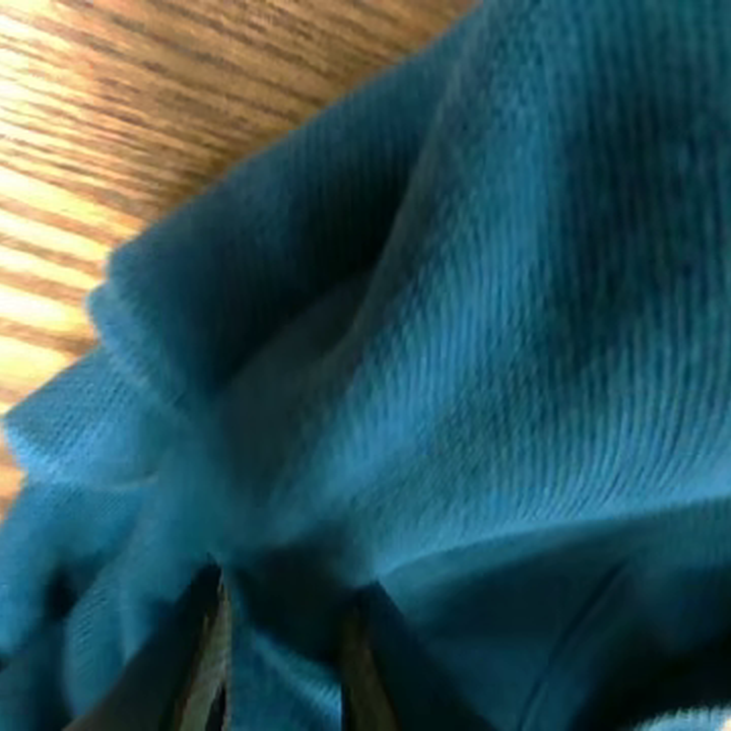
**Question:** How far off is the blue knit at (x=555, y=305) from the hand's fingertips?
A) 2.2 in
B) 4.4 in
**Answer:** A)

